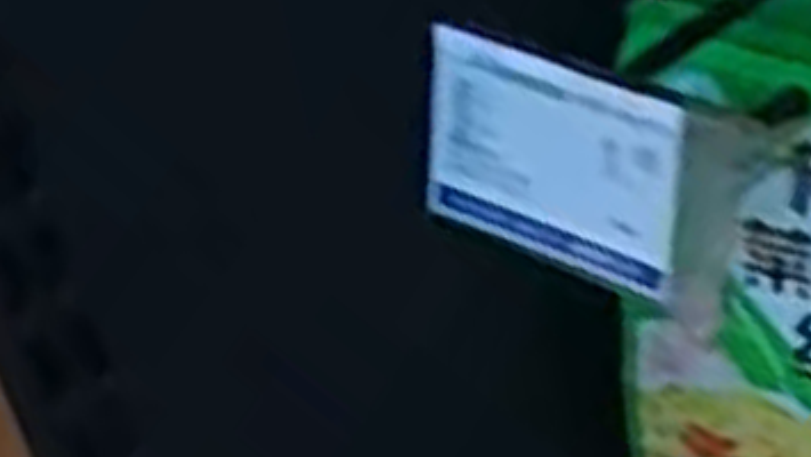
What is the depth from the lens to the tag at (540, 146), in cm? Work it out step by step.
Opposite edges: (435, 24), (660, 302)
Physical size across the line of sight ≈ 7.3 cm
Size in pixels = √((660 - 435)² + (302 - 24)²) = 358 px
Focal length ≈ 1820 px
Depth = focal length · physical size / size in pixels = 1820 · 7.3 / 358 = 37.1 cm
